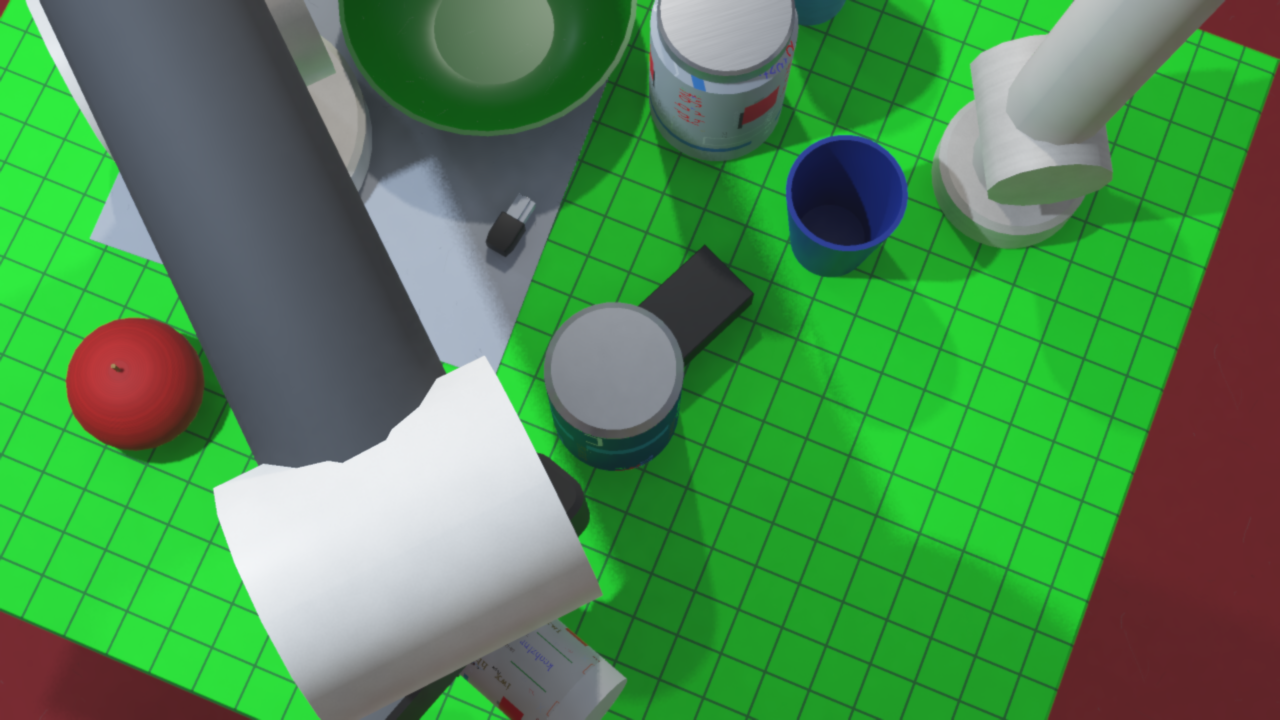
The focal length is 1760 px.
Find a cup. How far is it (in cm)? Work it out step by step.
Pixel: (843, 203)
Endpoints: (847, 135), (847, 273)
Apparent span = 273 - 135 = 138 px
Real span ≈ 8.1 cm
Distance = focal length × real span / apparent span = 1760 × 8.1 / 138 = 103.3 cm
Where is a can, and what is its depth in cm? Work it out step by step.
Pixel: (614, 385)
Endpoints: (546, 386), (681, 386)
Apparent span = 681 - 546 = 135 px
Real span ≈ 7.1 cm
Distance = focal length × real span / apparent span = 1760 × 7.1 / 135 = 92.6 cm
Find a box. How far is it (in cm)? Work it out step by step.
Pixel: (699, 301)
Endpoints: (670, 277), (721, 332)
Apparent span = √((721 - 670)² + (332 - 277)²) = 75 px
Real span ≈ 4.4 cm
Distance = focal length × real span / apparent span = 1760 × 4.4 / 75 = 103.3 cm
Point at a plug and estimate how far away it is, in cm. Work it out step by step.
Pixel: (510, 226)
Endpoints: (494, 250), (528, 198)
Apparent span = √((528 - 494)² + (250 - 198)²) = 62 px
Real span ≈ 3.7 cm
Distance = focal length × real span / apparent span = 1760 × 3.7 / 62 = 105.0 cm
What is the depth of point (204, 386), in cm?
103.8
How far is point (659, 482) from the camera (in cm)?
102.6
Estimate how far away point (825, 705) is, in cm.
99.7
